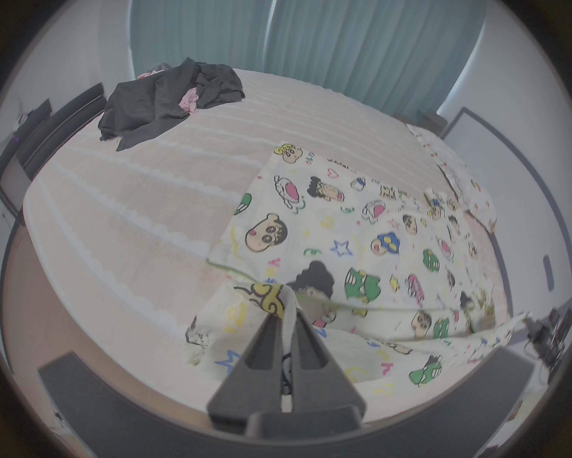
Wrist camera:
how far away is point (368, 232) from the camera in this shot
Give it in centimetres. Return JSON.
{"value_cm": 20.2}
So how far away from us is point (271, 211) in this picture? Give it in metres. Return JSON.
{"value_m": 0.187}
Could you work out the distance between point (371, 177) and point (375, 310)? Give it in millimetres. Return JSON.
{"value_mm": 251}
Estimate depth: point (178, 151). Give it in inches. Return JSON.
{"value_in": 8.7}
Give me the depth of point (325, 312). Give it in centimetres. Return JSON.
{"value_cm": 13.3}
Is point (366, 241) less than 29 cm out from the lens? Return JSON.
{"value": true}
